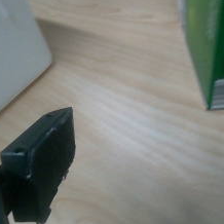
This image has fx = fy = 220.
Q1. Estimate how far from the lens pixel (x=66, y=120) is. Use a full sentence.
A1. The distance from the camera to pixel (x=66, y=120) is 9.3 centimeters.

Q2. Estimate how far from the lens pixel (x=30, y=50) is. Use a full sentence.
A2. The distance from the camera to pixel (x=30, y=50) is 21.0 centimeters.

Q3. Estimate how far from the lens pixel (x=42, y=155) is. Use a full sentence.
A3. The distance from the camera to pixel (x=42, y=155) is 7.4 centimeters.

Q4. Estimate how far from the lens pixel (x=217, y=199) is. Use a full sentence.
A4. The distance from the camera to pixel (x=217, y=199) is 12.9 centimeters.

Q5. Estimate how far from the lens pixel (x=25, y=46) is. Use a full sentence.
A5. The distance from the camera to pixel (x=25, y=46) is 20.4 centimeters.

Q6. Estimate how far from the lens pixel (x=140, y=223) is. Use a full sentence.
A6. The distance from the camera to pixel (x=140, y=223) is 13.1 centimeters.

